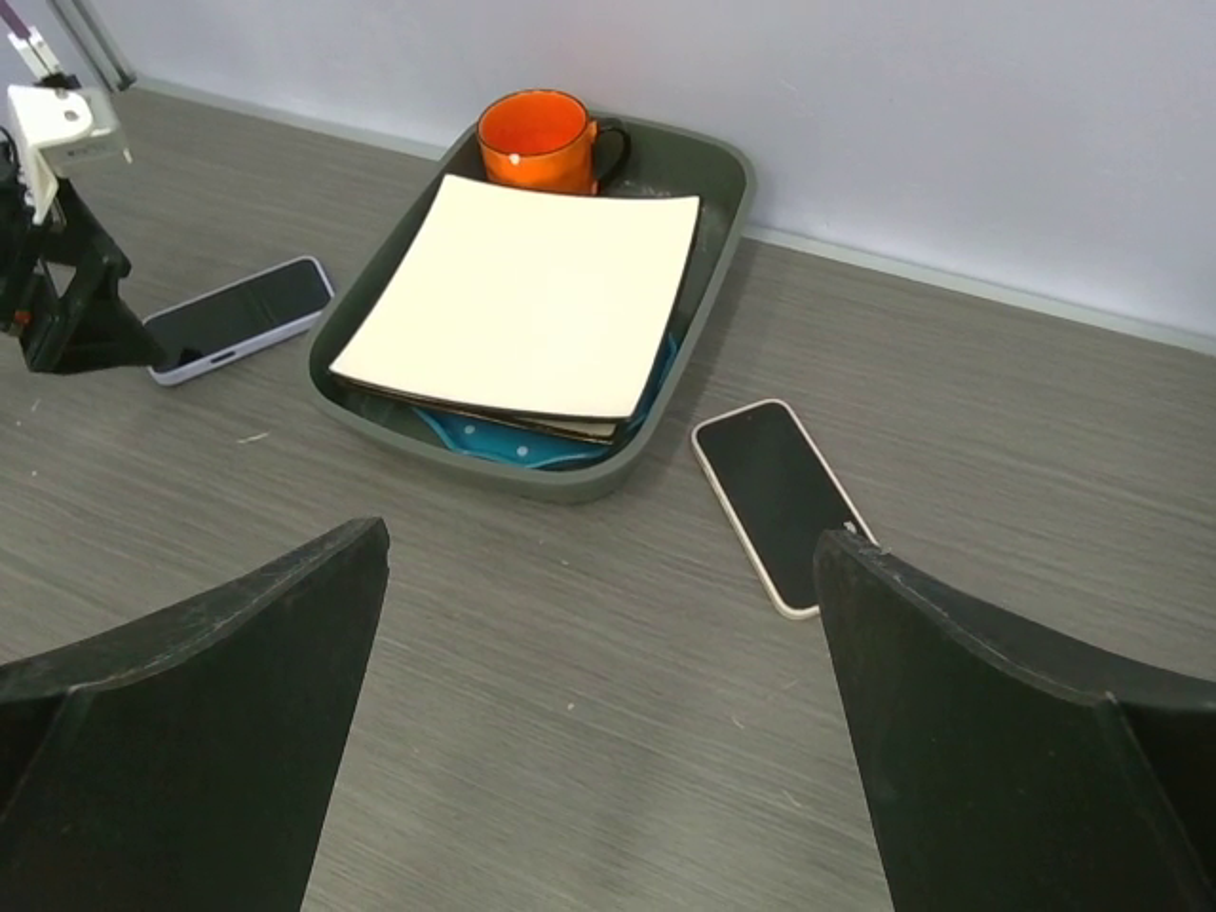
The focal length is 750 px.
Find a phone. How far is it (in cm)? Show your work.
Position in the image: (770, 475)
Opposite edges: (735, 531), (836, 478)
Apparent size = sqrt((836 - 735)^2 + (531 - 478)^2) = 114 px
True size ≈ 7.8 cm
Distance from the camera = focal length * true size / apparent size = 750 * 7.8 / 114 = 51.3 cm
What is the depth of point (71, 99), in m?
0.401
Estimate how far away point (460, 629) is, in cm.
45.9
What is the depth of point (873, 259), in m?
0.620
